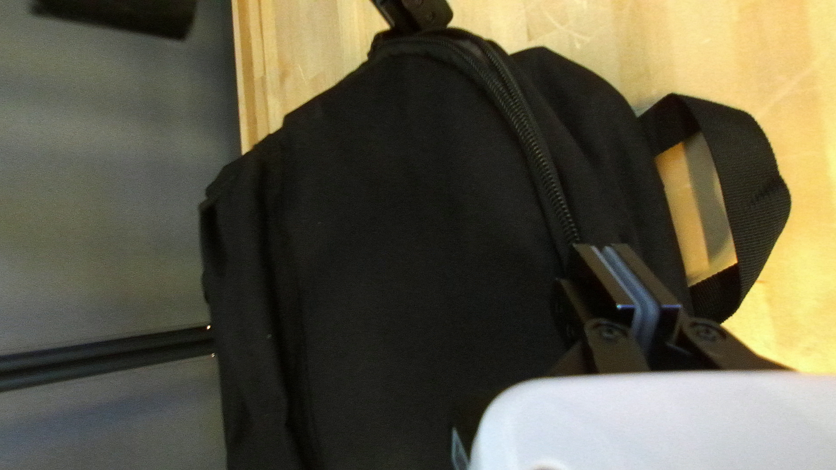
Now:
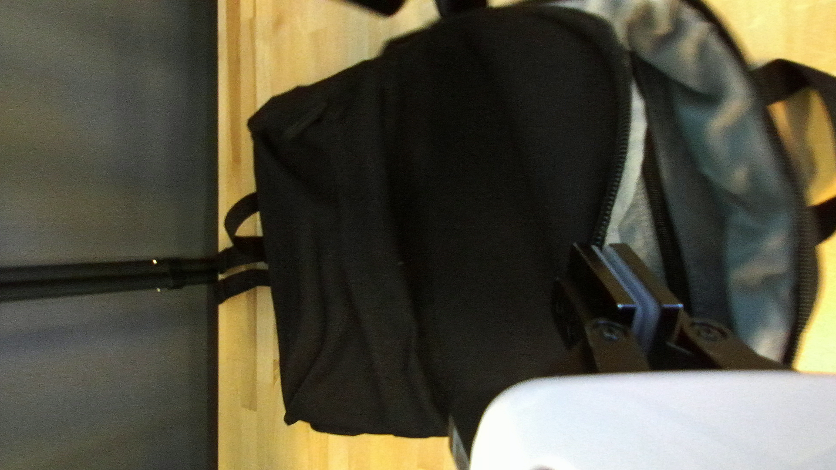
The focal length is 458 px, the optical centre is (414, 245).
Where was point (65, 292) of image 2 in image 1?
[114, 365]
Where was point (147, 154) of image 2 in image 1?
[191, 222]
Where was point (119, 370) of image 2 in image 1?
[172, 439]
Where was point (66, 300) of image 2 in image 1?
[117, 373]
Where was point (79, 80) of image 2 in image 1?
[123, 162]
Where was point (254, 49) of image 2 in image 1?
[267, 106]
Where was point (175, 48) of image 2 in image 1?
[214, 118]
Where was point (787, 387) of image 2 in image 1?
on the gripper
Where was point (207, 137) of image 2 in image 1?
hidden
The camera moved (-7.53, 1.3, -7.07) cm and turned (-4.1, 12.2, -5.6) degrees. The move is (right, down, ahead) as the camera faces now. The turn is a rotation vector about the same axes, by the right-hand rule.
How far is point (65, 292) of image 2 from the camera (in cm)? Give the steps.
Match in image 1: (114, 365)
Lens distortion: small
Corrected for the turn = (114, 365) rotated by (4.1, -12.2, 5.6) degrees = (-56, 310)
Disparity in x = -56 - 65 = -121 px
Pixels from centre = -56 - 414 = -470 px
Depth = (focal length · move right - pixels from centre · move ahead) / disparity = (458 · (-7.53) - (-470) · (-7.07)) / (-121) = (-3448.74 - 3322.9) / (-121) = -6771.64 / (-121) = 56.0 cm
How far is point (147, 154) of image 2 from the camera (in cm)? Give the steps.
Match in image 1: (191, 222)
Lens distortion: small
Corrected for the turn = (191, 222) rotated by (4.1, -12.2, 5.6) degrees = (57, 153)
Disparity in x = 57 - 147 = -90 px
Pixels from centre = 57 - 414 = -357 px
Depth = (focal length · move right - pixels from centre · move ahead) / disparity = (458 · (-7.53) - (-357) · (-7.07)) / (-90) = (-3448.74 - 2523.99) / (-90) = -5972.73 / (-90) = 66.4 cm
